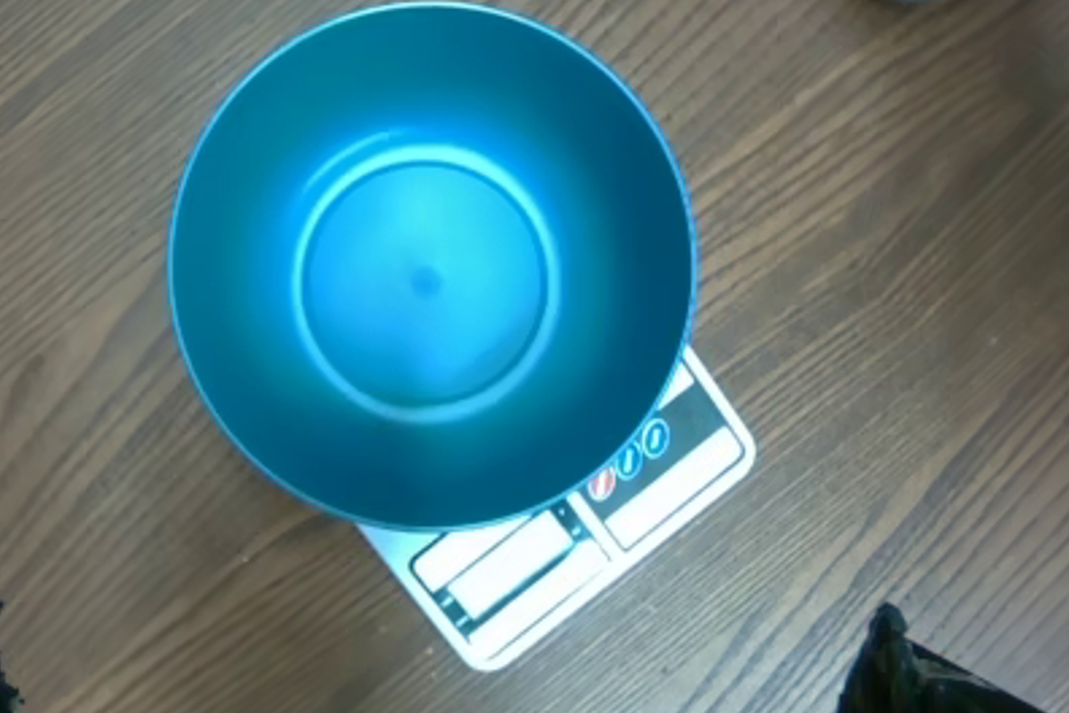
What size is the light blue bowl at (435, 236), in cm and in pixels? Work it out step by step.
True size: about 16.6 cm
Edges: (168, 266), (695, 266)
Apparent size = 695 - 168 = 527 px
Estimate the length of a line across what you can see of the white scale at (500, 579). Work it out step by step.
True size: about 15.3 cm
Edges: (418, 604), (740, 427)
Apparent size = sqrt((740 - 418)^2 + (604 - 427)^2) = 367 px
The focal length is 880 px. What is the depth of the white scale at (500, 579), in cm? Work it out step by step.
Depth = focal length * true size / apparent size = 880 * 15.3 / 367 = 36.7 cm
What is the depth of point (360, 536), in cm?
37.4
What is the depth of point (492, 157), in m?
0.334
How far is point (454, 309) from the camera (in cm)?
34.2
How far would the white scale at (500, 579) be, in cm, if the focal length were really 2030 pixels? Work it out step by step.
Depth = focal length * true size / apparent size = 2030 * 15.3 / 367 = 84.6 cm
